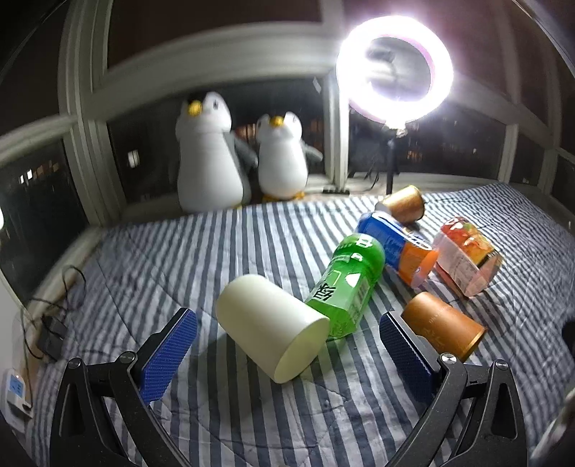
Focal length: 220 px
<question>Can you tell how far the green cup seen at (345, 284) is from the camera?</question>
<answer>226mm</answer>
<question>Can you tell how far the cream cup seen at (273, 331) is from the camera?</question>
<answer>171mm</answer>
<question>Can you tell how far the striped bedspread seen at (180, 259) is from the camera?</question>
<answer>362mm</answer>
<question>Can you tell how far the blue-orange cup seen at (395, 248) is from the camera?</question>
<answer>275mm</answer>
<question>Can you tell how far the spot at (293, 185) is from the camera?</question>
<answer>524mm</answer>
